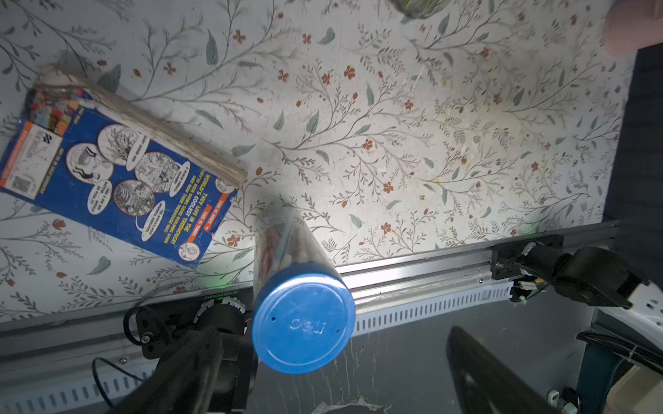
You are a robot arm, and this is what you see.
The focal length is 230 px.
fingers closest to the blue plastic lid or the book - the blue plastic lid
